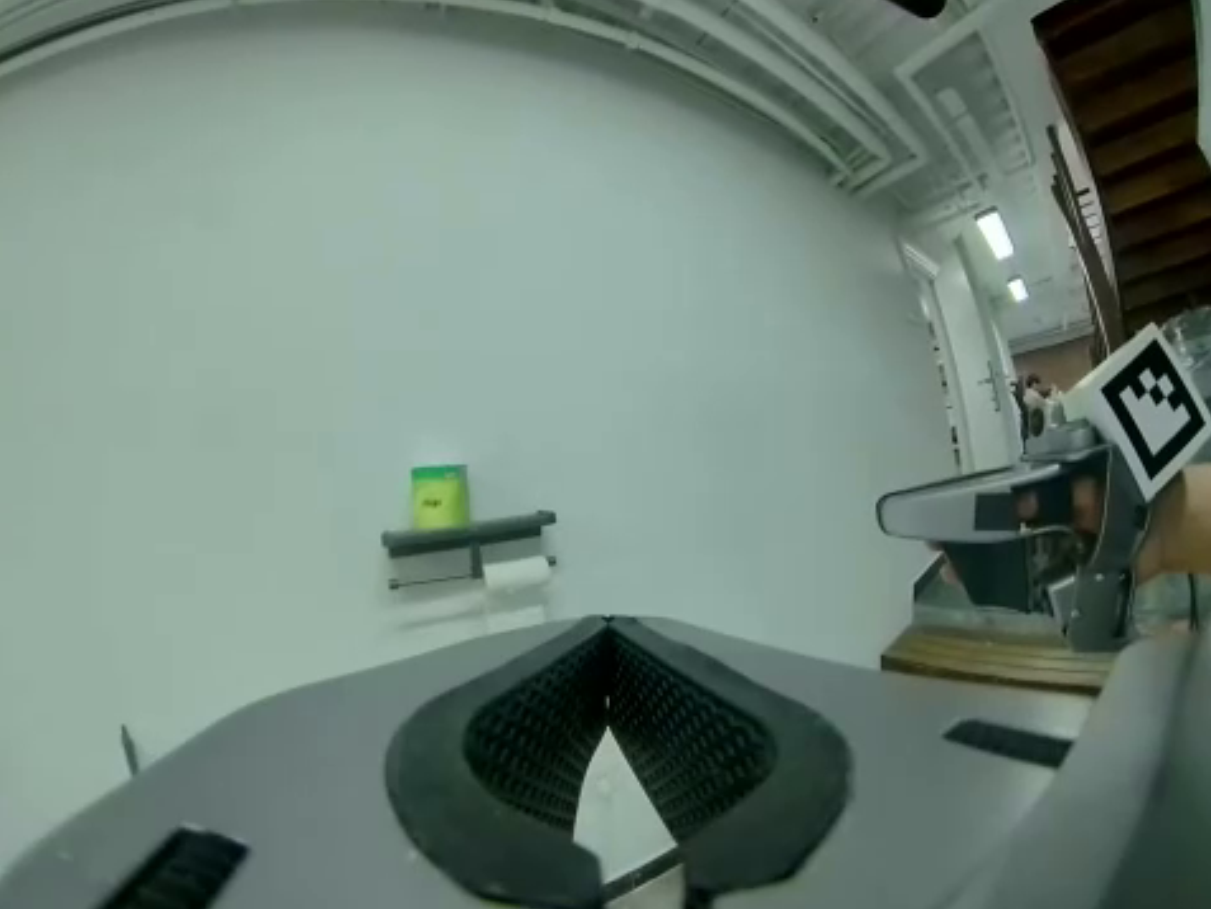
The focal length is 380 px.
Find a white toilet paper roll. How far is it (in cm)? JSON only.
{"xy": [514, 575], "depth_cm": 62.6}
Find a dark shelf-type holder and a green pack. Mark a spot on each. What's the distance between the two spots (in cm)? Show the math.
Dark shelf-type holder: at (470, 537), depth ≈ 61.9 cm
Green pack: at (437, 493), depth ≈ 60.1 cm
Offset across the image ≈ 9.1 cm
Depth offset = 61.9 - 60.1 = 1.8 cm
Straight-line distance = √(offset across the image² + depth offset²) = √(9.1² + 1.8²) = 9.3 cm
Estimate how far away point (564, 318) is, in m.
0.87
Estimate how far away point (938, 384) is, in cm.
205.7
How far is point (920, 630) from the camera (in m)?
1.39
